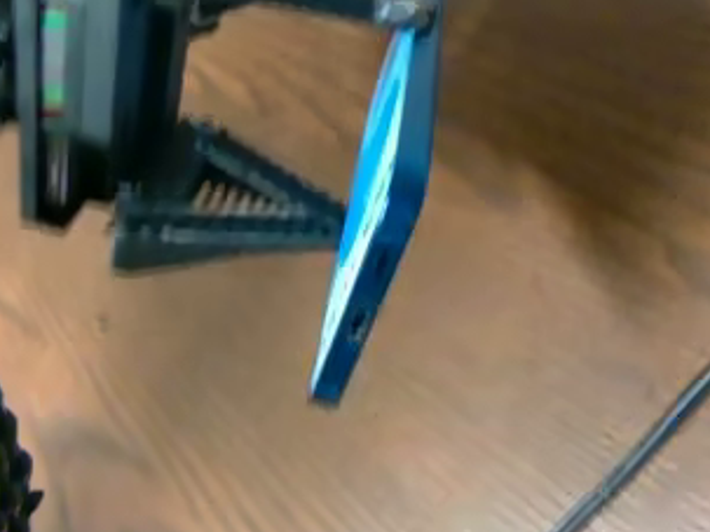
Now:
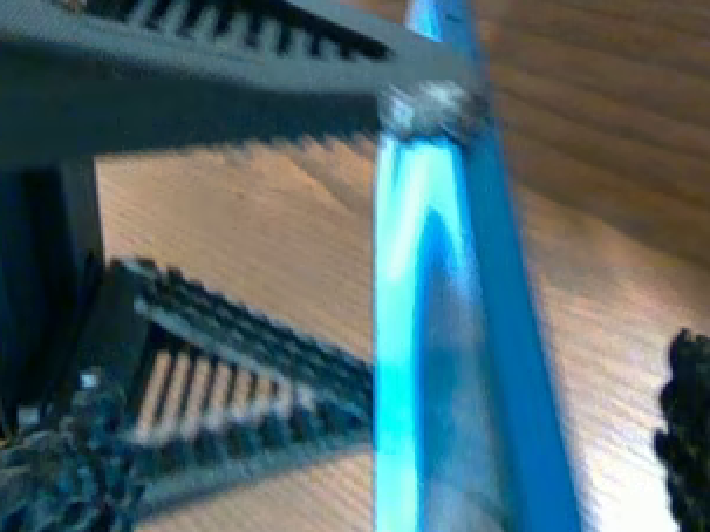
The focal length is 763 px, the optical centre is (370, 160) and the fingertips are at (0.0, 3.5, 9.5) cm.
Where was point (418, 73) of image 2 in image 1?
out of view
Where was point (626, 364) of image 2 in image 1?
[523, 256]
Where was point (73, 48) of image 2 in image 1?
out of view
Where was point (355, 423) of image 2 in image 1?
[329, 229]
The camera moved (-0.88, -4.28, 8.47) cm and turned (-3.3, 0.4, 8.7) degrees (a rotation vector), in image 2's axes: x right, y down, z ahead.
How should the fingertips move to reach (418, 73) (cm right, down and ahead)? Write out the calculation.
Same point in image 1: out of view, so can't triangulate
Depth ≈ 11.1 cm
Right of the camera = (x - centre x) × depth / focal length = (418 - 370) × 11.1 / 763 = 0.7 cm
Down from the camera = (y - centre y) × depth / focal length = (73 - 160) × 11.1 / 763 = -1.3 cm
Offset = (right, down, depth) - fingertips = (0.7, -1.3, 11.1) - (0.0, 3.5, 9.5) = (0.7, -4.8, 1.6) cm
Between the fingers? no
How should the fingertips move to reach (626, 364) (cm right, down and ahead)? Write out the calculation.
Same point in image 1: (523, 256)
Lens distortion: small
Corrected for the turn = (523, 256) rotated by (3.3, -0.4, -8.7) degrees = (526, 188)
Shift in y = 188 - 364 = -176 px
Pixels from centre = 188 - 160 = 28 px
Depth = (focal length × move down - pixels from centre × move ahead) / shift = (763 × (-4.28) - 28 × 8.47) / (-176) = (-3265.64 - 237.16) / (-176) = -3502.8 / (-176) = 19.9 cm
Right of the camera = (x - centre x) × depth / focal length = (626 - 370) × 19.9 / 763 = 6.7 cm
Down from the camera = (y - centre y) × depth / focal length = (364 - 160) × 19.9 / 763 = 5.3 cm
Offset = (right, down, depth) - fingertips = (6.7, 5.3, 19.9) - (0.0, 3.5, 9.5) = (6.7, 1.8, 10.4) cm
Between the fingers? no
